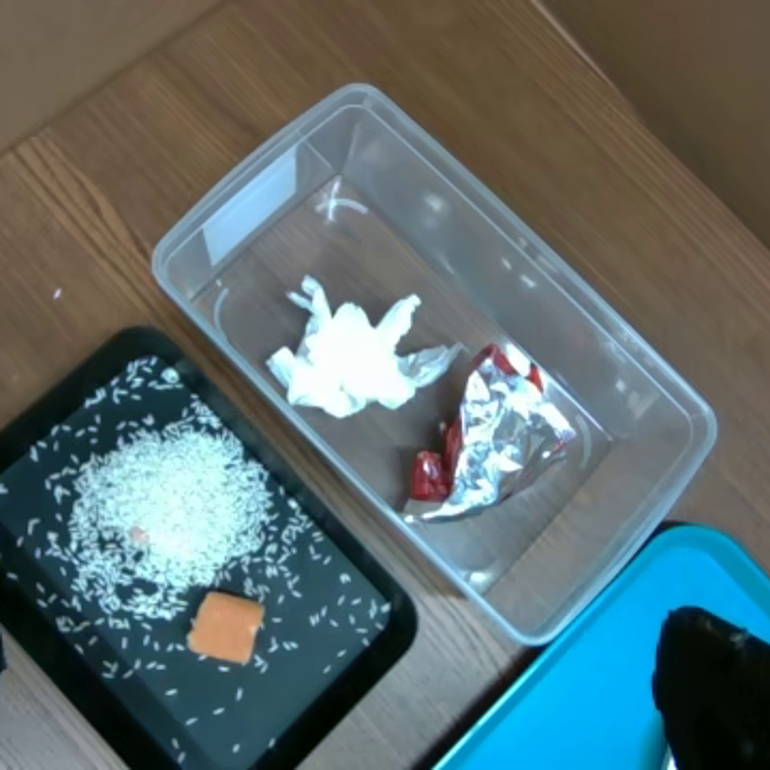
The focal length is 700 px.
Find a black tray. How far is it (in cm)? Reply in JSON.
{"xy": [264, 713], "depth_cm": 44.6}
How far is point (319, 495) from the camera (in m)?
0.476
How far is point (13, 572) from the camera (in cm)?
44.5
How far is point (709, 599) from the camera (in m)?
0.492
